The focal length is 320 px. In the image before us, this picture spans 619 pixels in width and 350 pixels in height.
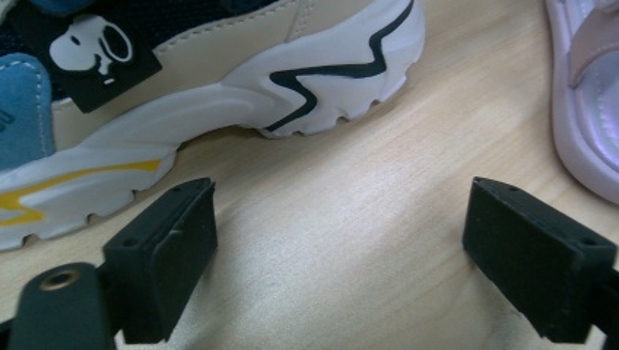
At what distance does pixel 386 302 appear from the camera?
9.5 centimetres

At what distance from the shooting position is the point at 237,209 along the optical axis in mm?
109

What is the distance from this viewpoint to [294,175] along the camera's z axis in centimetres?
11.5

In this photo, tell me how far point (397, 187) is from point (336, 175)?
22 mm

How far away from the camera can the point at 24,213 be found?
97 millimetres

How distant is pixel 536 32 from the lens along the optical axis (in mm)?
151

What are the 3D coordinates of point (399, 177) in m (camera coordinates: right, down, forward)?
(0.032, 0.001, 0.115)

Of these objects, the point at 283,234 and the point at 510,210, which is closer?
the point at 510,210

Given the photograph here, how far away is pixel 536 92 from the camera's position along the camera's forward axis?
133mm

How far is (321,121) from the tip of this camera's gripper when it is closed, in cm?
2.9

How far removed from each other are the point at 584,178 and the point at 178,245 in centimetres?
13.5

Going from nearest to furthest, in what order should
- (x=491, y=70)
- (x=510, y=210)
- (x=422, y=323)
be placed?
(x=510, y=210), (x=422, y=323), (x=491, y=70)

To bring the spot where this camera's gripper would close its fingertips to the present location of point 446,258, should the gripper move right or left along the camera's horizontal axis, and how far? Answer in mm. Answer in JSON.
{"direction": "right", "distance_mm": 34}

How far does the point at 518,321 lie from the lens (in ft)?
0.304

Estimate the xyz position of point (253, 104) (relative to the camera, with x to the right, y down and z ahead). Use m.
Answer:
(-0.019, -0.024, 0.107)

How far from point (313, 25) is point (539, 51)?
11.7 centimetres

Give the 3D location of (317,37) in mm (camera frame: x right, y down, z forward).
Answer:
(2, -43, 99)

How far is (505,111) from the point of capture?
12.8cm

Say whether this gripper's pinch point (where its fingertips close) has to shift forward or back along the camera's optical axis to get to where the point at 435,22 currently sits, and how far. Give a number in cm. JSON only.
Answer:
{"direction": "forward", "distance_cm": 4.1}

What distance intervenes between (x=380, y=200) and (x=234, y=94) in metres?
0.061

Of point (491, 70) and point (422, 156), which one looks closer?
point (422, 156)

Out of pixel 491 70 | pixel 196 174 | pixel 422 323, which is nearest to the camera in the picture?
pixel 422 323

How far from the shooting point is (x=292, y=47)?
9.8 centimetres

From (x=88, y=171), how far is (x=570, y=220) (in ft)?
0.423

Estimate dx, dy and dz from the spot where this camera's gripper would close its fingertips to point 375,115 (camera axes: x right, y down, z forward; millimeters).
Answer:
(17, -31, 14)

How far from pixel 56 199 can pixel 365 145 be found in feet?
0.343

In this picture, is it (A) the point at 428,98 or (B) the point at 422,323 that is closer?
(B) the point at 422,323
